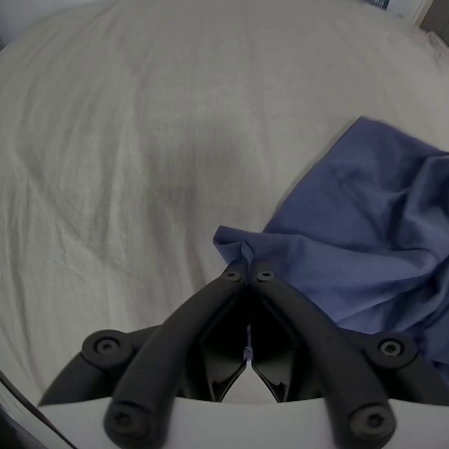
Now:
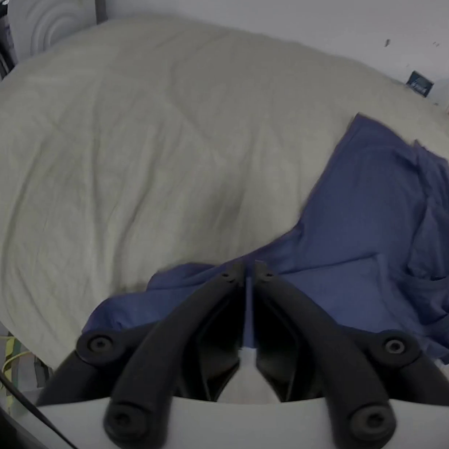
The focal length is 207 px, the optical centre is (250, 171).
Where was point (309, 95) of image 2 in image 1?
[210, 42]
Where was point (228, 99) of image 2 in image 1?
[78, 106]
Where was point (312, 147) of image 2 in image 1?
[210, 141]
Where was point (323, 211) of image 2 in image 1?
hidden
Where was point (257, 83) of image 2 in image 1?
[127, 56]
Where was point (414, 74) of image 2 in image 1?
out of view
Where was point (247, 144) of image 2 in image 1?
[95, 185]
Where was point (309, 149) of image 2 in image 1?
[203, 149]
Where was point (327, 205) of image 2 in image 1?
hidden
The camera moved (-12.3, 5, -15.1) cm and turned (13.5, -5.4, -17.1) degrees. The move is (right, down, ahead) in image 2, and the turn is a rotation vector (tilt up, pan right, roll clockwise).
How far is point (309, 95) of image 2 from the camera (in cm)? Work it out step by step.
Match in image 1: (210, 42)
Lens distortion: too large to triangulate
Depth by eye ≈ 45.6 cm
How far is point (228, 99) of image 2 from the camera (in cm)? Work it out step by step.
Match in image 1: (78, 106)
Lens distortion: too large to triangulate
Depth by eye ≈ 37.4 cm
